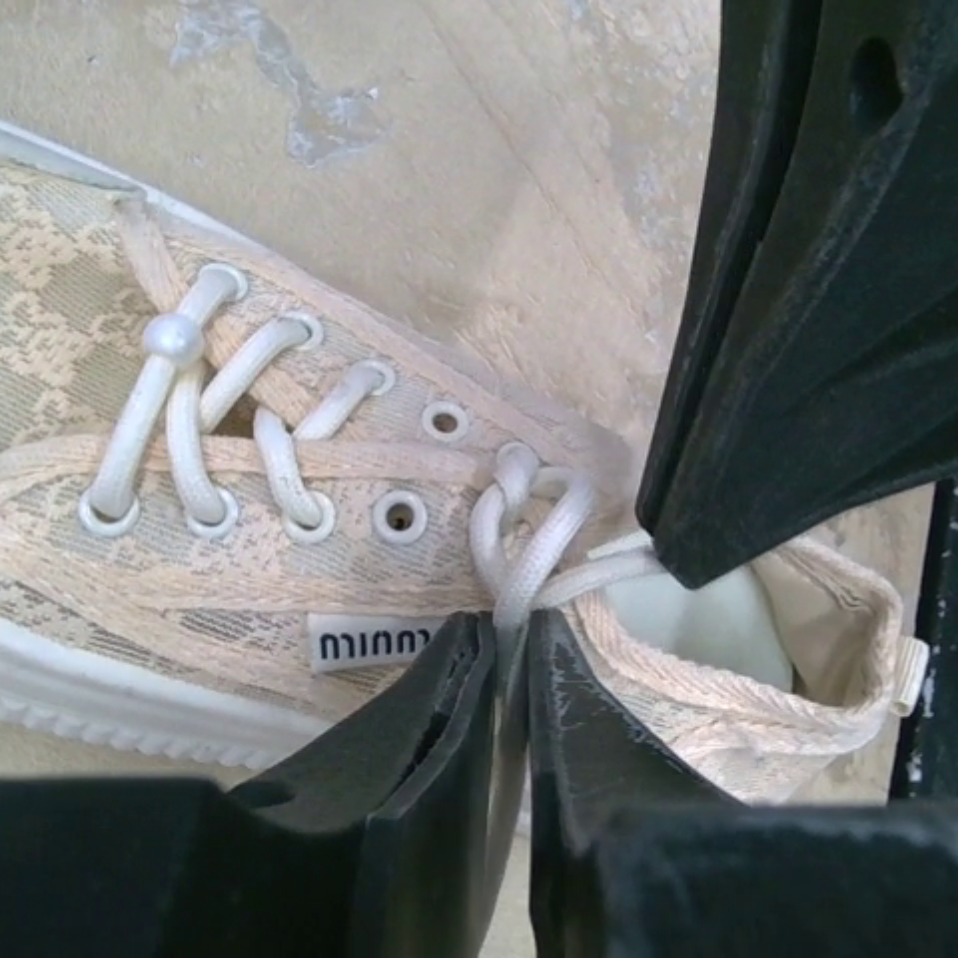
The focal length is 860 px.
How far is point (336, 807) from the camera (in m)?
0.07
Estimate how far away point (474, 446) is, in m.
0.16
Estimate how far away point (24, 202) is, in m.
0.14
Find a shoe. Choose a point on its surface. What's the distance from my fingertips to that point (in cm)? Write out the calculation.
Where the fingertips would meet: at (510, 632), depth ≈ 14.8 cm
Shoe: at (104, 479), depth ≈ 13.4 cm
Forward = object depth - fingertip depth = 13.4 - 14.8 = -1.4 cm
Right of the fingertips ≈ -6.3 cm
Down from the fingertips ≈ -2.6 cm
Distance = √(forward² + right² + down²) = √((-1.4)² + (-6.3)² + (-2.6)²) = 7.0 cm
